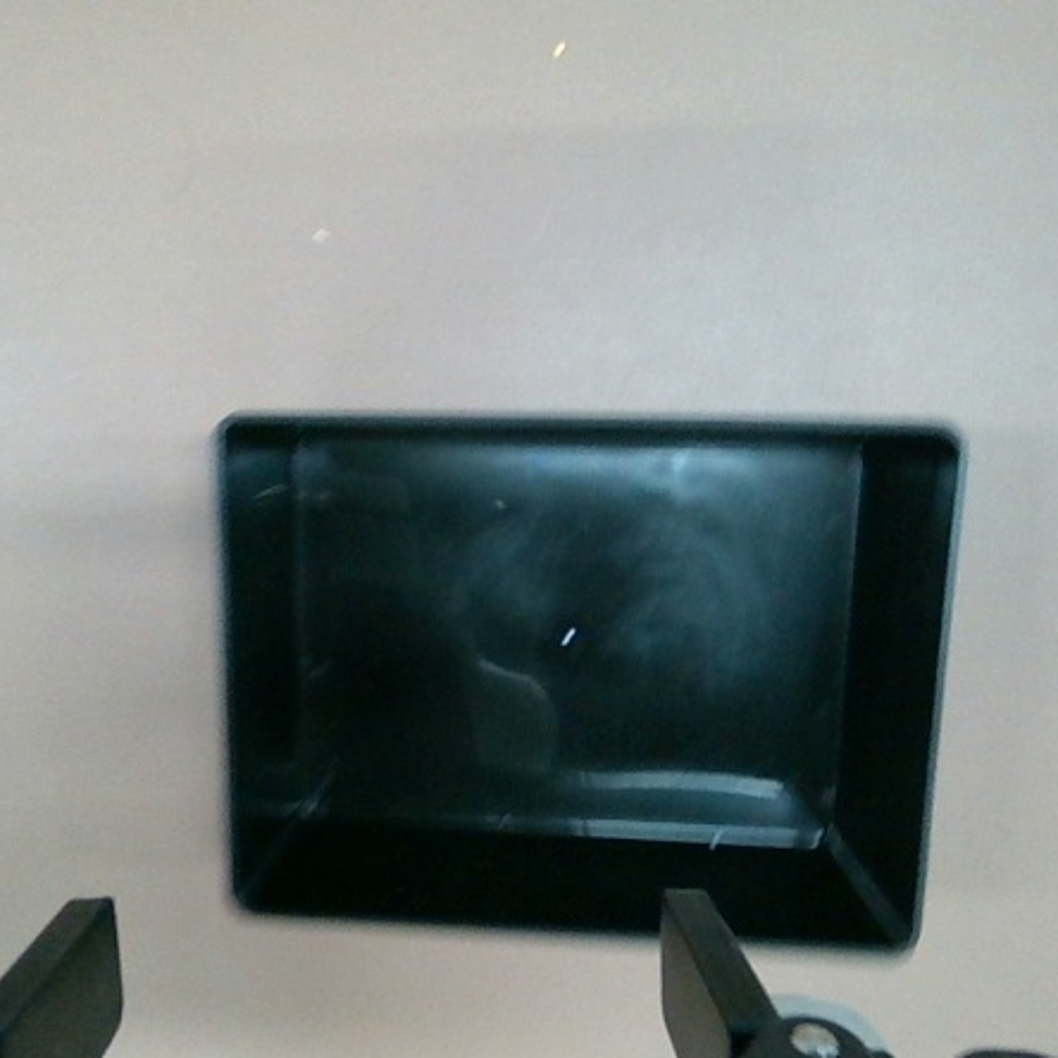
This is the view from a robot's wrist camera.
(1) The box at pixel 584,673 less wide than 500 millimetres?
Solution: yes
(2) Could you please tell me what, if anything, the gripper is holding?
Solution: Nothing; it's open and empty
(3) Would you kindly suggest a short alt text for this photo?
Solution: Empty black tray on a pale surface
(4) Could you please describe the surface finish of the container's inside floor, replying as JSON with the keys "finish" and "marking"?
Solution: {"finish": "glossy", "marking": "cloudy smudges and light reflections"}
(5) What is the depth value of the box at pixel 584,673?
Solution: 508 millimetres
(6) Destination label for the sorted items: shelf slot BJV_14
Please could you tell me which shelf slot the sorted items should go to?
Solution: BJV_14
